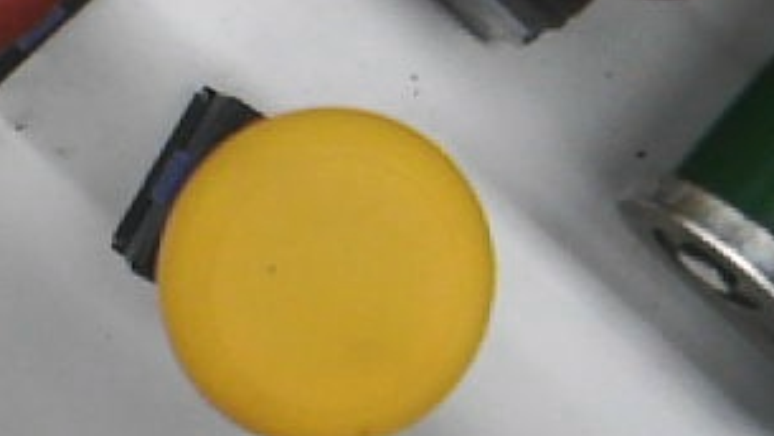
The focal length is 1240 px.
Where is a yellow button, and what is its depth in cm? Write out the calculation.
Location: (328, 259)
Edge pixels: (158, 277), (493, 277)
Apparent span = 493 - 158 = 335 px
Physical span ≈ 3.7 cm
Distance from the camera = focal length × physical span / apparent span = 1240 × 3.7 / 335 = 13.7 cm
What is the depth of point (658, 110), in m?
0.215
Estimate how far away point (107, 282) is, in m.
0.209
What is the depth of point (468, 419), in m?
0.221
